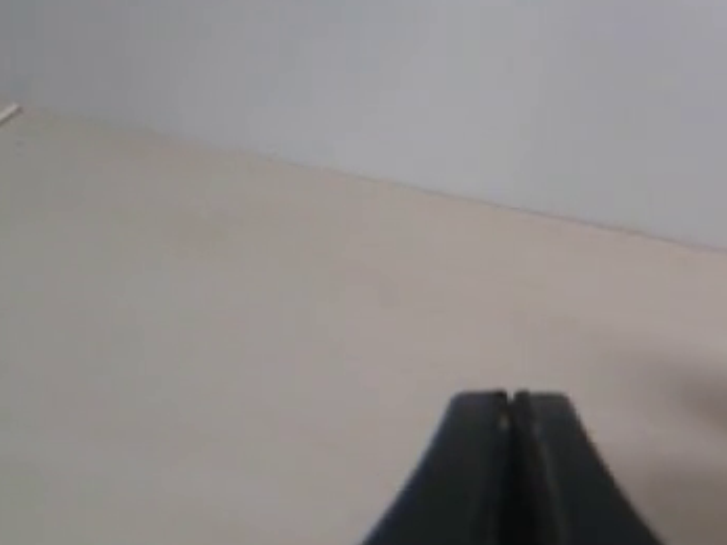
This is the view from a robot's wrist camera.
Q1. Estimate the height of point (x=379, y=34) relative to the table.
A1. It's 104 mm up.

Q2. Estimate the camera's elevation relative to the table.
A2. It's 308 mm up.

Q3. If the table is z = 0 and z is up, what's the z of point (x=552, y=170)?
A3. It's 33 mm up.

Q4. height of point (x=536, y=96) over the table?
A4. It's 83 mm up.

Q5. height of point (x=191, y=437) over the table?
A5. Its height is 0 mm.

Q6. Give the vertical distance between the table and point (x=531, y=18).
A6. Its height is 134 mm.

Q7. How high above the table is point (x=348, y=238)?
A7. Its height is 0 mm.

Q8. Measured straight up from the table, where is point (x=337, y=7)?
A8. It's 115 mm up.

